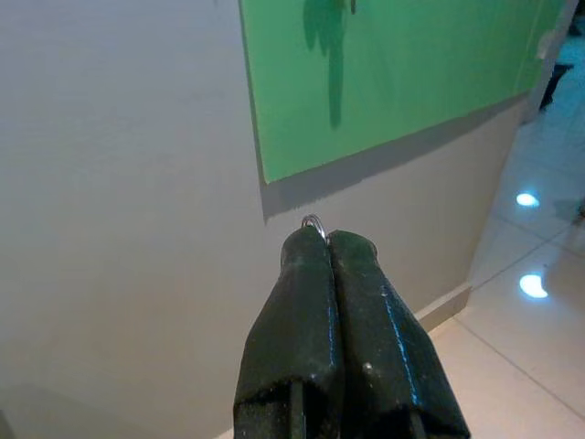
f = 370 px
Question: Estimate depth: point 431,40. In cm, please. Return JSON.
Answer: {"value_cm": 48.3}

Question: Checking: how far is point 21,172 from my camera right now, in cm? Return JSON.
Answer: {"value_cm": 31.1}

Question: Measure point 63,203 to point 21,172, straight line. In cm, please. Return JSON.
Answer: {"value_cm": 4.3}

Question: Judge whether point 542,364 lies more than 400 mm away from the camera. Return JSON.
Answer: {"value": true}

